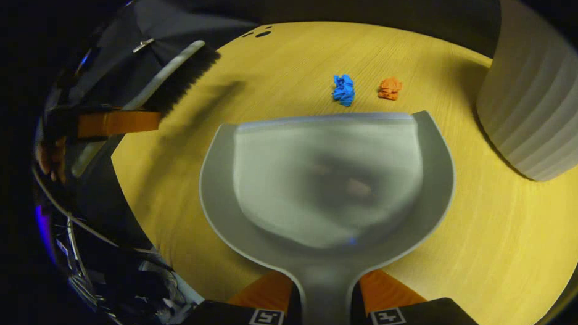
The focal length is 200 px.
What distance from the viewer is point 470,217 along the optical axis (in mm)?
121

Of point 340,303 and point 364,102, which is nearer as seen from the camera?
point 340,303

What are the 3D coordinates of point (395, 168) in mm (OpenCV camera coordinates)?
(92, 5, 154)

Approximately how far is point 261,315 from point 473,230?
19.5 centimetres

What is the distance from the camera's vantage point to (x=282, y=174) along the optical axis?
0.607 ft

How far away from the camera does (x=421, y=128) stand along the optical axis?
0.153 m

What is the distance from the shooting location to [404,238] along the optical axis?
0.348 feet

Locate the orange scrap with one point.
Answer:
[388, 88]

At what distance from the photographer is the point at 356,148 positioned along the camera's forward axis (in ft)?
0.568

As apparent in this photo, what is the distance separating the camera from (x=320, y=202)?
0.164 metres

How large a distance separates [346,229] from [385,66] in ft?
0.957

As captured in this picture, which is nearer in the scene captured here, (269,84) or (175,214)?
(175,214)

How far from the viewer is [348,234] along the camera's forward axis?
14.2 cm

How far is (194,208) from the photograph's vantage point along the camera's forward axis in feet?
0.769

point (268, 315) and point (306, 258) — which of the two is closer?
point (268, 315)

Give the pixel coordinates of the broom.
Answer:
[176, 81]

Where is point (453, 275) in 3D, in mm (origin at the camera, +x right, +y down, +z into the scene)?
(142, 116, 101)

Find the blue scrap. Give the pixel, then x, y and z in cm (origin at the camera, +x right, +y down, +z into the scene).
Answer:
[343, 89], at (6.4, -10.4, 22.5)

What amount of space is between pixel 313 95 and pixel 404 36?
12.41 inches

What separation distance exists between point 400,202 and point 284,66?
0.329 m

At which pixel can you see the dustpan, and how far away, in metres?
[327, 179], 0.171 metres
